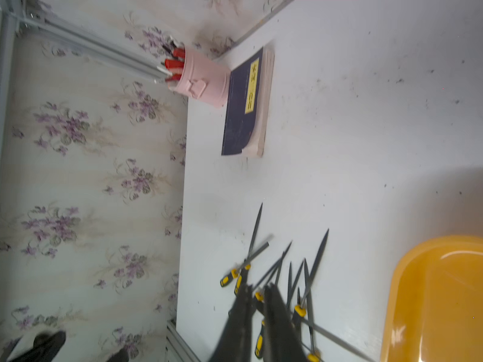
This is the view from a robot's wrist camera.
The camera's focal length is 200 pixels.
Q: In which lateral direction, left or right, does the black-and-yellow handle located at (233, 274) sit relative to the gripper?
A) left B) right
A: A)
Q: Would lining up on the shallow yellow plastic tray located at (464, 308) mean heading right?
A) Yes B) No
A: A)
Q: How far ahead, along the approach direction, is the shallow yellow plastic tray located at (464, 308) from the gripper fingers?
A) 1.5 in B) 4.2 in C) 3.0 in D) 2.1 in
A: D)
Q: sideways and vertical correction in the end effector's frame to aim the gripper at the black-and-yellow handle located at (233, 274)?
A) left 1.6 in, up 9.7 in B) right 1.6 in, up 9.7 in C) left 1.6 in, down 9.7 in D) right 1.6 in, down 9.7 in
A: C)
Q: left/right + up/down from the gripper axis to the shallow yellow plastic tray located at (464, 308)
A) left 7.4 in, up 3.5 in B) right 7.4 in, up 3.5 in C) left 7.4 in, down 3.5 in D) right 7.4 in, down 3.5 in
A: D)
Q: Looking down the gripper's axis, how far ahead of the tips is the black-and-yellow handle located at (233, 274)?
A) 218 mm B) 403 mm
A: A)
